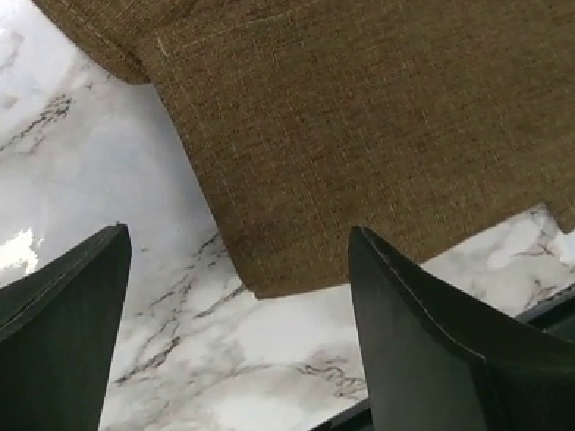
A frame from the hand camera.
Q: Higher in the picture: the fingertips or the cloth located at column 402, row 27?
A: The cloth located at column 402, row 27 is higher in the picture.
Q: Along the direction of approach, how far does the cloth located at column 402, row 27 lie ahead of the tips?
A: Roughly 8.2 cm.
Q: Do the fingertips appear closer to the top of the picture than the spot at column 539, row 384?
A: Yes.
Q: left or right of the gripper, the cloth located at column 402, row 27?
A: That's right.
